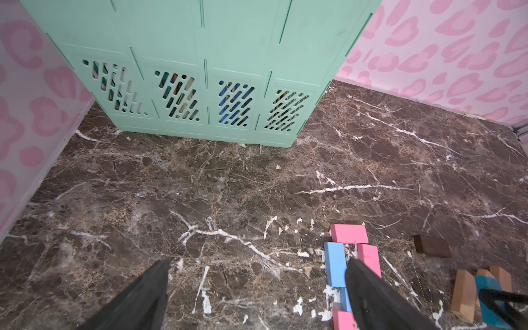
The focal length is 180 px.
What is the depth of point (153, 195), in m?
0.30
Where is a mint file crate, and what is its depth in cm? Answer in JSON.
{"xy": [224, 70], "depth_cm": 23.1}
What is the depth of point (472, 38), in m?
0.42
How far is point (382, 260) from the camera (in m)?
0.33
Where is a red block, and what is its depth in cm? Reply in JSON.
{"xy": [349, 234], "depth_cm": 31.9}
